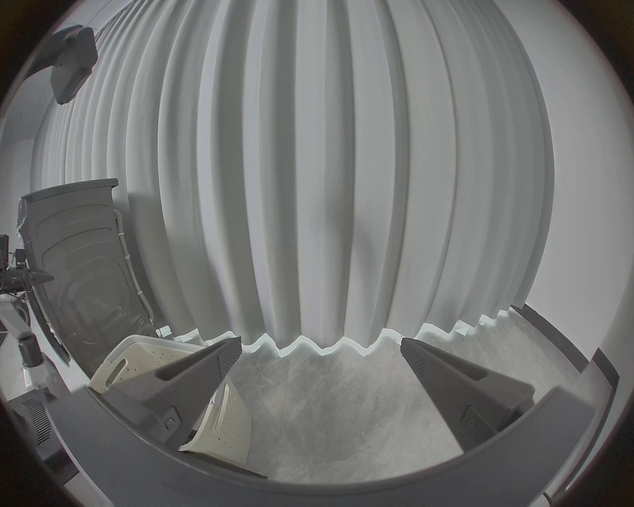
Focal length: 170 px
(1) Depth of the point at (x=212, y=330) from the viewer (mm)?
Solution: Approximately 745 mm.
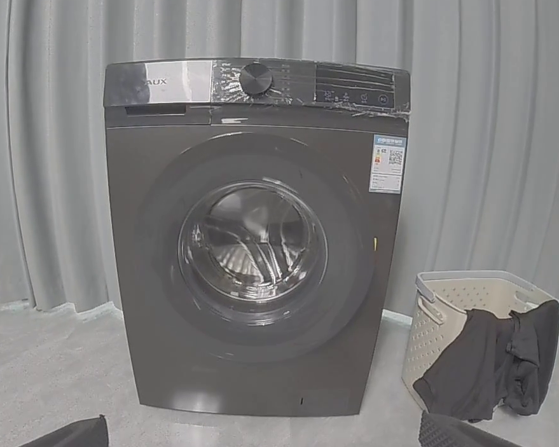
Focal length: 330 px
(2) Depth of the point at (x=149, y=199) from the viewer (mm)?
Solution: Approximately 602 mm.
